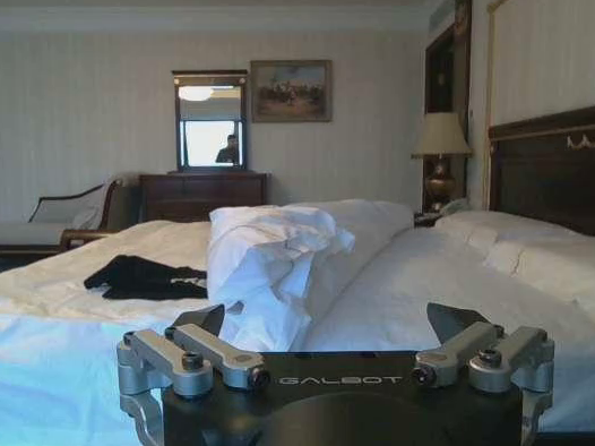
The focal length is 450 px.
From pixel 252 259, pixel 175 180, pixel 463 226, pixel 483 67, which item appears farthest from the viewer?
pixel 175 180

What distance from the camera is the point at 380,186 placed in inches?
179.88

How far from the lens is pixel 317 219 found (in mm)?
1306

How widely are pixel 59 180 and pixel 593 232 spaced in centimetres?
461.5

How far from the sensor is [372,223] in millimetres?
1875

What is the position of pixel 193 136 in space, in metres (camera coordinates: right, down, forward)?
(-1.042, -0.875, 4.490)

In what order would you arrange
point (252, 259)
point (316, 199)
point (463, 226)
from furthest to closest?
point (316, 199)
point (463, 226)
point (252, 259)

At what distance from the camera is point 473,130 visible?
319.3 centimetres

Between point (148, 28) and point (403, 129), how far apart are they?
2.730 metres

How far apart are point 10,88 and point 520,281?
4949 millimetres

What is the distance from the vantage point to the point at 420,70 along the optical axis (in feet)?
14.505

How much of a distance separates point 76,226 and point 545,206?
11.906 ft

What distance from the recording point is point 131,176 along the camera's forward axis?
399.6 cm

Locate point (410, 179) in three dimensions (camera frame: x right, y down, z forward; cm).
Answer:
(115.4, -44.9, 455.6)

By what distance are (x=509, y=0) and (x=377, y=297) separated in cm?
229.3

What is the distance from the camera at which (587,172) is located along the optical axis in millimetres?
1859

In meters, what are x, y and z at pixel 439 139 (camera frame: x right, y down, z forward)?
(0.997, -0.585, 3.105)

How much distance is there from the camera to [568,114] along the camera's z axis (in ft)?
6.406

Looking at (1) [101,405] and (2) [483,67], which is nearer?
(1) [101,405]

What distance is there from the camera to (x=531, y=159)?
2323 mm

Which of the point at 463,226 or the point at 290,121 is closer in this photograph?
the point at 463,226

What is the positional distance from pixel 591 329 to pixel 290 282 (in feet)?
2.322

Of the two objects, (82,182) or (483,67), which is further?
(82,182)
